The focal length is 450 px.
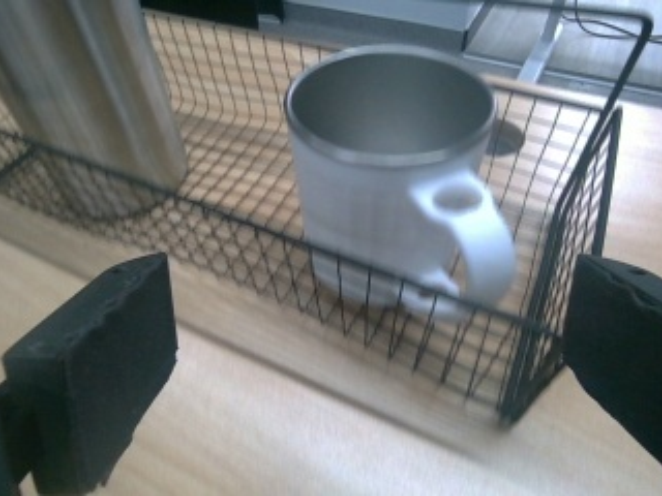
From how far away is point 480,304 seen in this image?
0.148 m

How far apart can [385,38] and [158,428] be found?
5.856 feet

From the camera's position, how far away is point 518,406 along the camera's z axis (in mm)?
187

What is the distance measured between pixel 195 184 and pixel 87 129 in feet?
0.263

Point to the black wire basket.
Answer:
(561, 249)

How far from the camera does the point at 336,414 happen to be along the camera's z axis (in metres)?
0.205

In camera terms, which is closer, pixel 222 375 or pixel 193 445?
pixel 193 445

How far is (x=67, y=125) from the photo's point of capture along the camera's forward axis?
24.0 centimetres

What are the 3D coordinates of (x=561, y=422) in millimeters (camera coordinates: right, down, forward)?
(102, 77, 198)

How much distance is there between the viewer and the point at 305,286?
0.822 feet

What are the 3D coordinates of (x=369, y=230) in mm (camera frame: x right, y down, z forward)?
(16, -7, 185)

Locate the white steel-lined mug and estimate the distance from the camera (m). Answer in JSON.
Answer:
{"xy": [387, 176], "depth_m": 0.162}

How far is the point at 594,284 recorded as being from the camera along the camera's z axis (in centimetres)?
8.3

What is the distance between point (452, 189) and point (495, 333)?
9.7 centimetres

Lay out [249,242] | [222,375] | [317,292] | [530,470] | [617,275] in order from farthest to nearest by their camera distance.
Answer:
[249,242]
[317,292]
[222,375]
[530,470]
[617,275]

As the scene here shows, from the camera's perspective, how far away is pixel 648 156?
0.310 metres

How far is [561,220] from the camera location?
10.69 inches

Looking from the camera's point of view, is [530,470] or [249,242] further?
[249,242]

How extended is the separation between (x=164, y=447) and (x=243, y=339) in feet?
0.198
